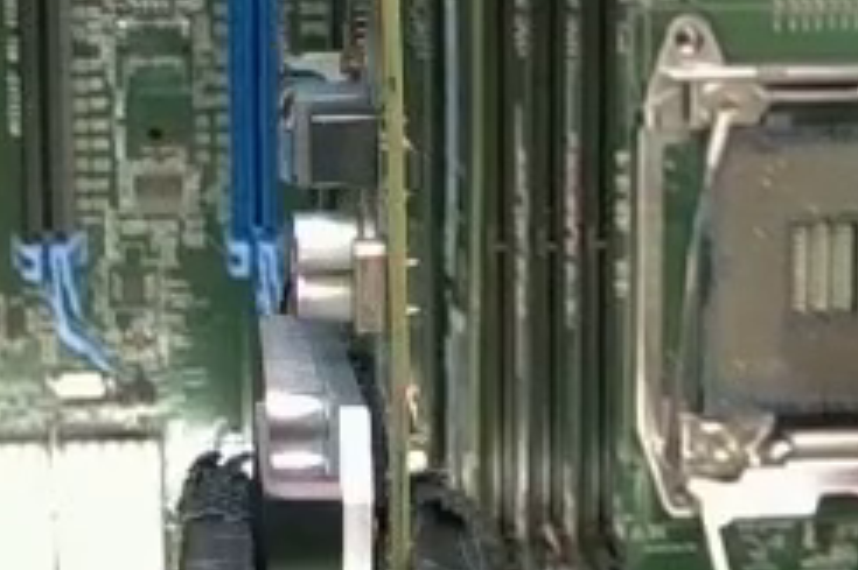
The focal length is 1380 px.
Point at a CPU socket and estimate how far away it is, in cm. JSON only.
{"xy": [828, 354], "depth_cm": 28.1}
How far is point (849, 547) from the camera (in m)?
0.287
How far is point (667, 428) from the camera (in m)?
0.280
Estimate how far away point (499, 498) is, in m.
0.280
